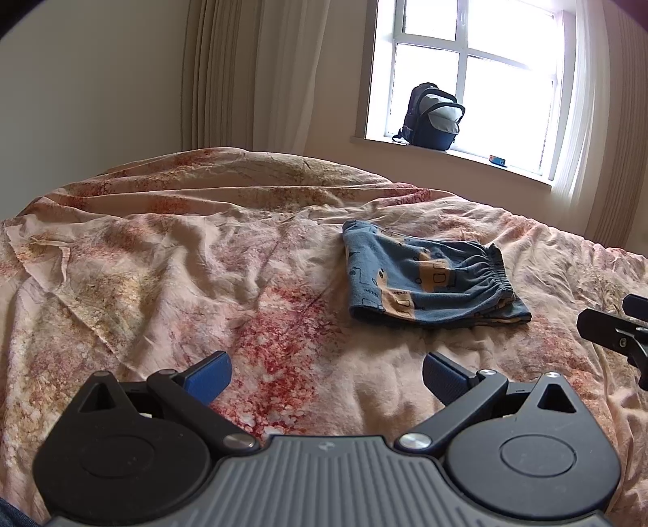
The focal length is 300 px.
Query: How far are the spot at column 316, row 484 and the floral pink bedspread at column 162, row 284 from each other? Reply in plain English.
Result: I'd say 30.5 centimetres.
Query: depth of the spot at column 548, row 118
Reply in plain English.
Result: It's 166.7 centimetres away.
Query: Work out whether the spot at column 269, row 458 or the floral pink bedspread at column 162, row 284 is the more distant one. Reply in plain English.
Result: The floral pink bedspread at column 162, row 284 sits farther back.
